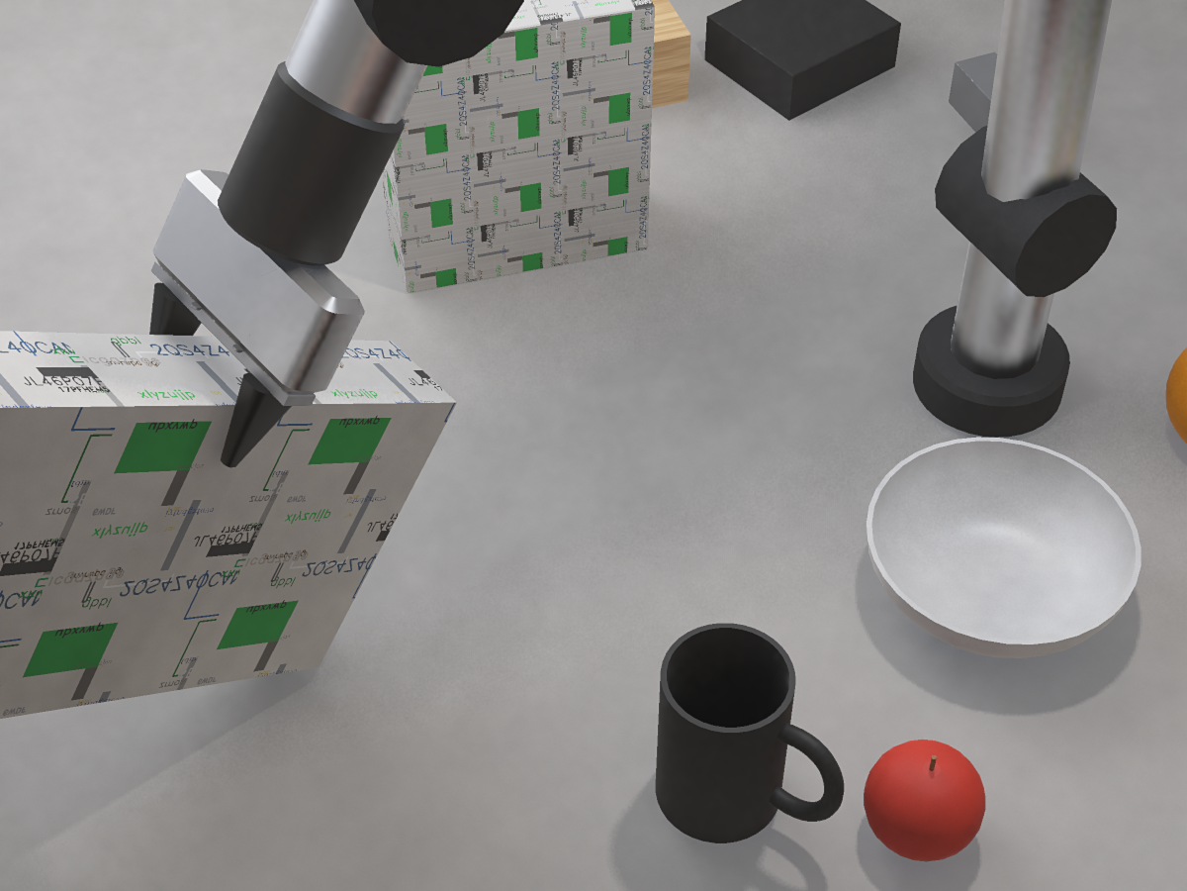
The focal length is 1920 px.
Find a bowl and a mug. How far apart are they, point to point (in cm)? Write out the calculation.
Bowl: at (1002, 546), depth ≈ 112.2 cm
Mug: at (732, 763), depth ≈ 93.8 cm
Gap across the image ≈ 19.6 cm
Depth gap = 112.2 - 93.8 = 18.4 cm
Total distance = √(gap across the image² + depth gap²) = √(19.6² + 18.4²) = 26.9 cm
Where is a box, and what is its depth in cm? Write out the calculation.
Location: (800, 49)
Edge pixels: (704, 60), (895, 60)
Span in the image = 895 - 704 = 191 px
True span ≈ 14.3 cm
Distance from the camera = focal length · true span / span in the image = 1920 · 14.3 / 191 = 143.7 cm
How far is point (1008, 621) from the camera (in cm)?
108.5
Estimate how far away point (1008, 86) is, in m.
1.028
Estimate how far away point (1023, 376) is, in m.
1.175
